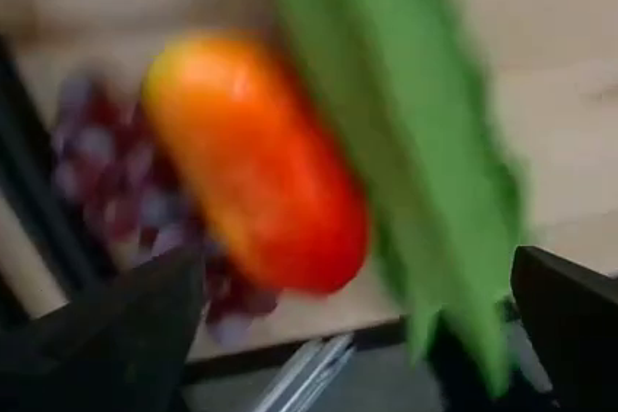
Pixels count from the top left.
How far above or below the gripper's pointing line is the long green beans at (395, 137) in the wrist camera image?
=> Up by 1.3 cm
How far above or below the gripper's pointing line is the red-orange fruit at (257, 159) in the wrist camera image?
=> Up by 1.0 cm
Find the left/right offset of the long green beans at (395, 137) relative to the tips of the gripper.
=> Right by 1.5 cm
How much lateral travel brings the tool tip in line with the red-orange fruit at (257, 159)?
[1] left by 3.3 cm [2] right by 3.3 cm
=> 1
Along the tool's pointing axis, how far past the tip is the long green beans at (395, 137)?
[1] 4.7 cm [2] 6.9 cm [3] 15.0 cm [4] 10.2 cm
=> 2
